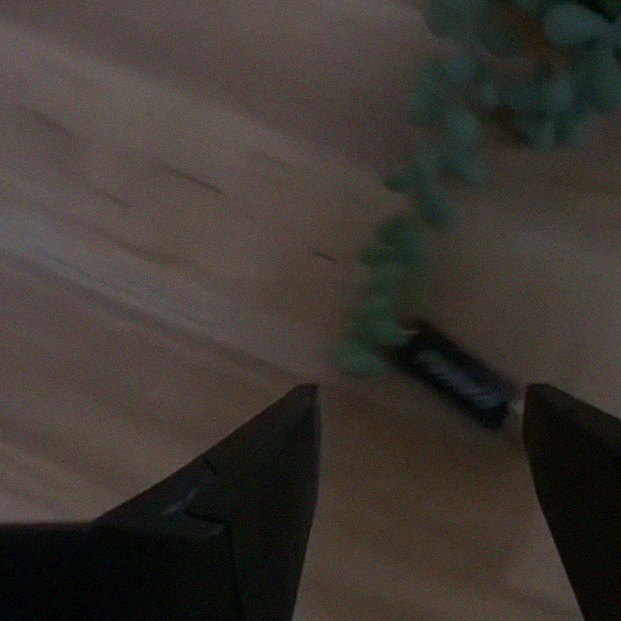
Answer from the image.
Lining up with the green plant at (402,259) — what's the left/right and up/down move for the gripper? To face the green plant at (402,259) head-on, the hand should translate 0.4 cm to the left and 1.6 cm up.
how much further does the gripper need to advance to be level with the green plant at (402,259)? The forward distance from the fingertips along the tool axis to the green plant at (402,259) is 5.1 cm.
